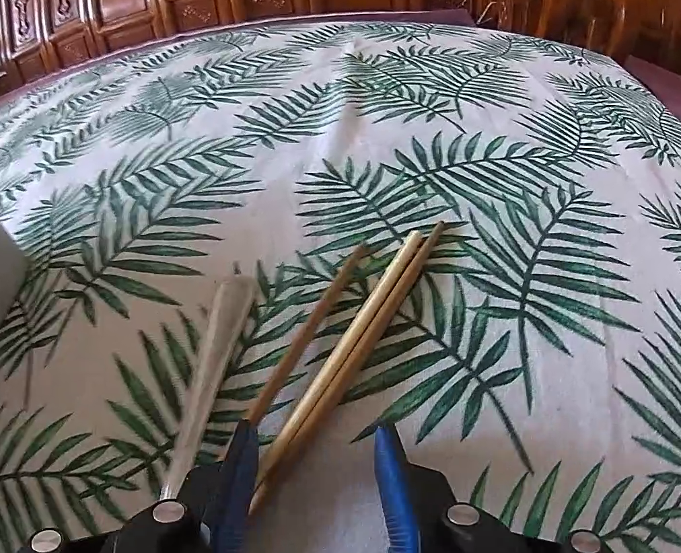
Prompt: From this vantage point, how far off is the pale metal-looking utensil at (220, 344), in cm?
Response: 15.3 centimetres

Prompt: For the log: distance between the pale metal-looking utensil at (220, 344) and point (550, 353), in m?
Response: 0.128 metres

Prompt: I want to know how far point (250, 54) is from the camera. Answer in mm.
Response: 396 millimetres

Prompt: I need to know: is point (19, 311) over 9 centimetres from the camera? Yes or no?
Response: yes

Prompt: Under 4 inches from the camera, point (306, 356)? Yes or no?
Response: no

